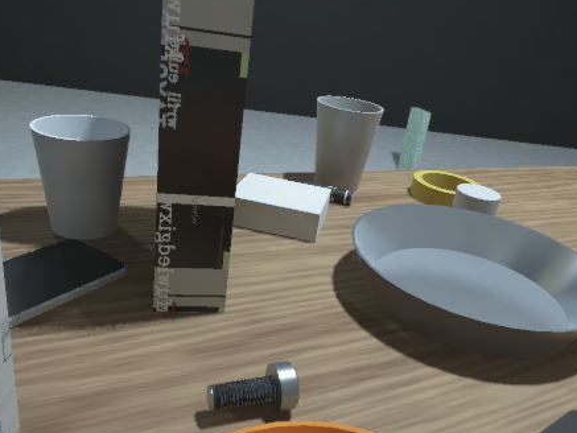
* **the cup at (81, 172) ↔ the bolt at (258, 390) distance (mm):** 264
* **range to the bolt at (258, 390) (mm):** 328
* **the spot at pixel (351, 108) behind the cup at (81, 172) (depth) (mm):** 274
